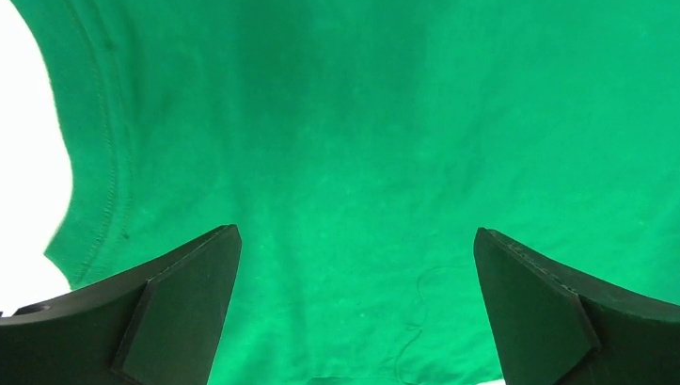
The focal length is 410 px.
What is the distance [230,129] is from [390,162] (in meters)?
0.083

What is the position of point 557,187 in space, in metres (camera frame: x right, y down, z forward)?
(0.134, -0.003, 0.242)

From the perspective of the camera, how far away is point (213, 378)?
26.8cm

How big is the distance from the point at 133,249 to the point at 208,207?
45 mm

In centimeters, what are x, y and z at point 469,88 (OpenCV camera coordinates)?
(6.6, -5.3, 20.3)

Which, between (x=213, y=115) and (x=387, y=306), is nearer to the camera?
(x=213, y=115)

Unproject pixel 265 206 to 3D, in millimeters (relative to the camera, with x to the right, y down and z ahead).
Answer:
(-39, 7, 215)

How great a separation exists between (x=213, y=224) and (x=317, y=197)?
5.5 centimetres

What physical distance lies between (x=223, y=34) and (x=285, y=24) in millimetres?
27

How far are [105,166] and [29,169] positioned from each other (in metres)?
0.032

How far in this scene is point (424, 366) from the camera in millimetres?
300

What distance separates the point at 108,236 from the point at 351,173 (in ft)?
0.414

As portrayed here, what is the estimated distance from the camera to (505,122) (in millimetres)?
215

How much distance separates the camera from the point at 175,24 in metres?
0.169

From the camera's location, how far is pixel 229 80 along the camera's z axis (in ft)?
0.601

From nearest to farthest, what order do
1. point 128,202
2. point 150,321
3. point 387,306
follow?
point 150,321 → point 128,202 → point 387,306

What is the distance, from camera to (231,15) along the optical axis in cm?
17.1

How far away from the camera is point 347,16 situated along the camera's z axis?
7.01 inches

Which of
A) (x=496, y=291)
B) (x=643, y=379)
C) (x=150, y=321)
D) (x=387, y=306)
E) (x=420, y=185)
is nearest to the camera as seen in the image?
(x=643, y=379)

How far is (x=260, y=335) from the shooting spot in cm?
25.7

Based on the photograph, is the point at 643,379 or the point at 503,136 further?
the point at 503,136

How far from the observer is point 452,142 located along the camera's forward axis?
0.707ft

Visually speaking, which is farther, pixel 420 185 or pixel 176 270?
pixel 420 185
